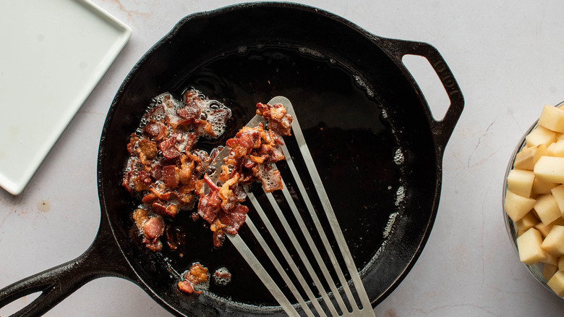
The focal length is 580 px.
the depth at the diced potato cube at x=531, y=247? 17in.
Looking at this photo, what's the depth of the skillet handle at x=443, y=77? 19in.
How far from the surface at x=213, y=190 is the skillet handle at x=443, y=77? 8in.
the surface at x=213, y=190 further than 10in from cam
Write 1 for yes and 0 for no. 1
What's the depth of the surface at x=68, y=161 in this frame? 21in.
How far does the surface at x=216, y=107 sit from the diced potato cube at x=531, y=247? 11in.
